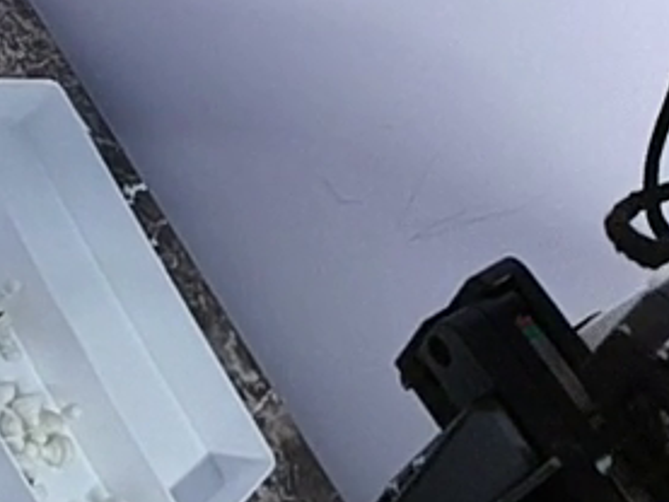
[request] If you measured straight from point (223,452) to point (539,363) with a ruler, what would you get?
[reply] Somewhere around 324 millimeters.
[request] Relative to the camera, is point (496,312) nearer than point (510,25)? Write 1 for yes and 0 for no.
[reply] 1
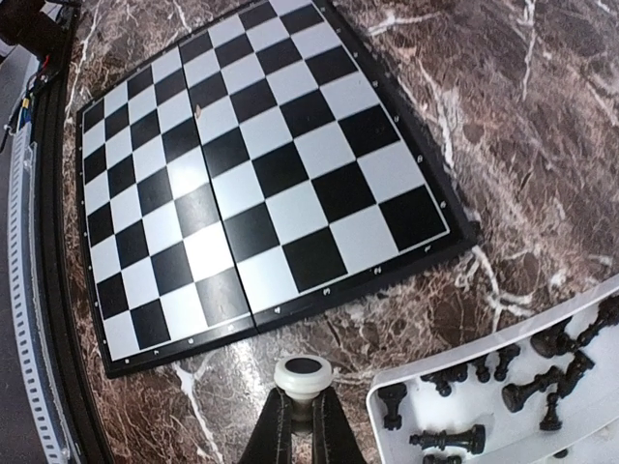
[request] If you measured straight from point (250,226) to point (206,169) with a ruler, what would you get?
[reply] Somewhere around 57 millimeters.
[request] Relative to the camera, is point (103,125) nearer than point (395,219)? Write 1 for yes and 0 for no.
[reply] 0
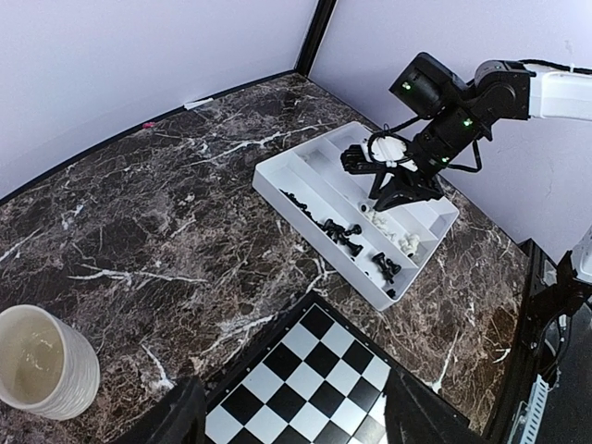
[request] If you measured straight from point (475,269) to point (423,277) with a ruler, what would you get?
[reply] Somewhere around 135 millimeters.
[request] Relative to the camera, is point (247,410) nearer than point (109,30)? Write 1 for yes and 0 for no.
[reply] 1
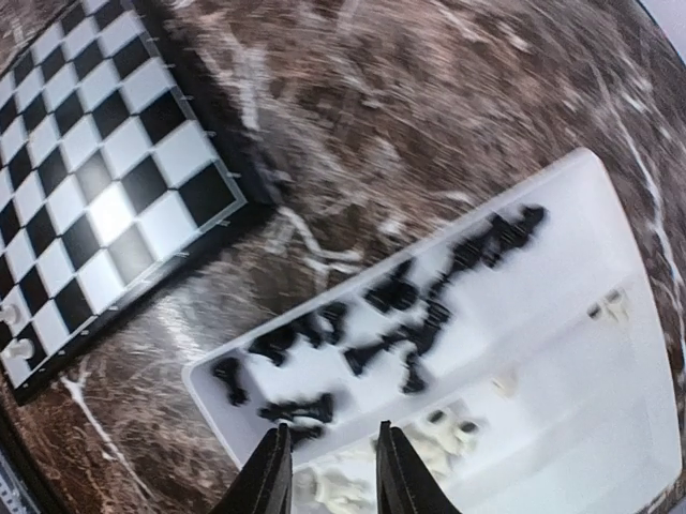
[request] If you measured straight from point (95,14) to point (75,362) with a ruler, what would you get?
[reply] Somewhere around 278 millimeters.
